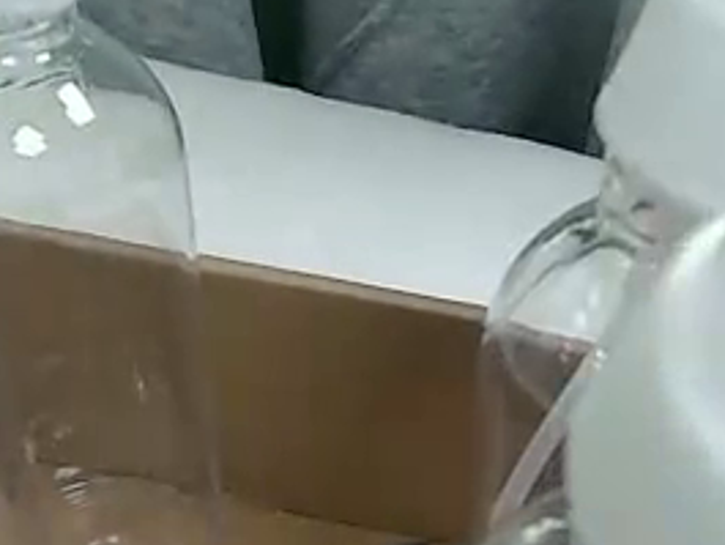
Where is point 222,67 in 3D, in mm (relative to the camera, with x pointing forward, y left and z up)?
(387, 41, 62)

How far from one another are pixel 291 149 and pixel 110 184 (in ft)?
0.611

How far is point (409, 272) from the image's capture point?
0.968 feet

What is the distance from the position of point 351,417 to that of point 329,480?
0.016 metres

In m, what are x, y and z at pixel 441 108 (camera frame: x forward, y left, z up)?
(0.379, -0.024, 0.050)

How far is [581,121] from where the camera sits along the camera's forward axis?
36.5cm

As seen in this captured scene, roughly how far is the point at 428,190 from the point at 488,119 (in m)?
0.062

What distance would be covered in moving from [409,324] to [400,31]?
0.612ft

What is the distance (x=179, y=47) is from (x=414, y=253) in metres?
0.124

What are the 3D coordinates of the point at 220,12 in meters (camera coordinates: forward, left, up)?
(0.379, 0.041, 0.076)

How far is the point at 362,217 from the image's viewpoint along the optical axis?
31.2 cm

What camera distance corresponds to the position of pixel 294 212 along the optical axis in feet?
1.030

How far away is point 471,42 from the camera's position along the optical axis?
1.196 ft

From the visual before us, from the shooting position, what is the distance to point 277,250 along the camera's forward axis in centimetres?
30.2

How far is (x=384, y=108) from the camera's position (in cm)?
38.6

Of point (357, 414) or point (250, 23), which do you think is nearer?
point (357, 414)

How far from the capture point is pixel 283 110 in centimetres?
35.5

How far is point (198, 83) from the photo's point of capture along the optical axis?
0.366m
